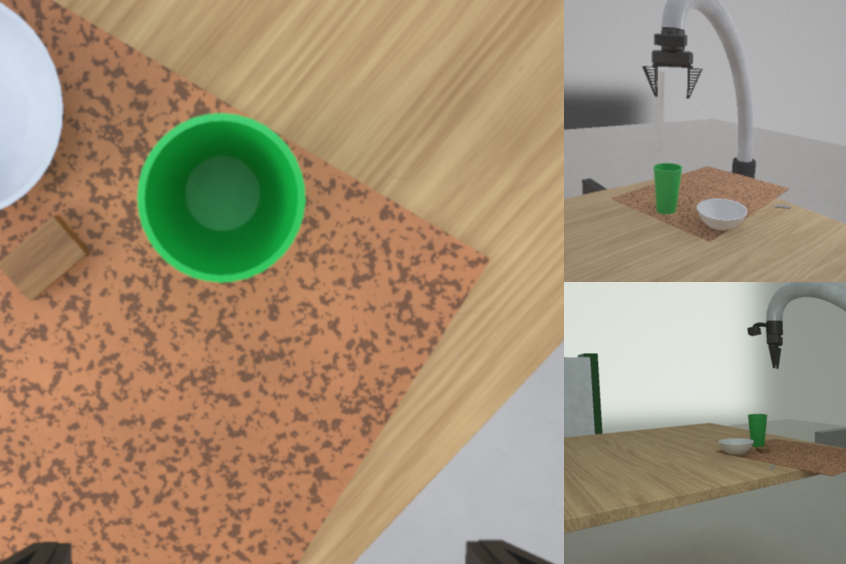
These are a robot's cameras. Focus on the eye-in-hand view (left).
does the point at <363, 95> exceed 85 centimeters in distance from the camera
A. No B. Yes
A.
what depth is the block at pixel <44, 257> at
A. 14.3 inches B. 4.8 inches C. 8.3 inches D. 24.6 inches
A.
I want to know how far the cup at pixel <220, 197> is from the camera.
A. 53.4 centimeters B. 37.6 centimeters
B.
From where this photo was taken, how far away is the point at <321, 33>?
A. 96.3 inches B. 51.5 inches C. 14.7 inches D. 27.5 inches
C.
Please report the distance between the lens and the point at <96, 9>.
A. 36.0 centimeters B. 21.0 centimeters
A.
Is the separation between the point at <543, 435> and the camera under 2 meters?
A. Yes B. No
A.
